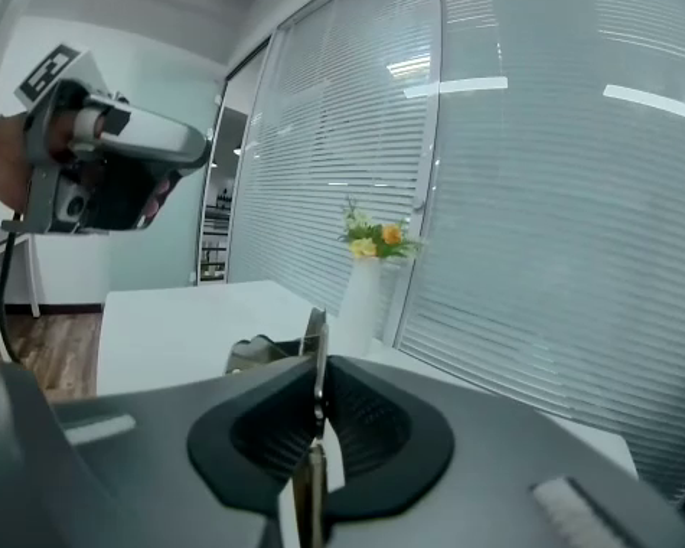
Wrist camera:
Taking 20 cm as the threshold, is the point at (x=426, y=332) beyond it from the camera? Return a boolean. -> True
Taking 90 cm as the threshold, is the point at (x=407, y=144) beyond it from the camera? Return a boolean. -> False
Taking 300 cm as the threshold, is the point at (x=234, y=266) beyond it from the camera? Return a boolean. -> False
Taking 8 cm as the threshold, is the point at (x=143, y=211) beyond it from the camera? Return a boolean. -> True
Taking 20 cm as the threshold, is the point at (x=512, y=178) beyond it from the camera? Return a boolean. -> True
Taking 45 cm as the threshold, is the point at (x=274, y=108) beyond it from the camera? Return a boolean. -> True
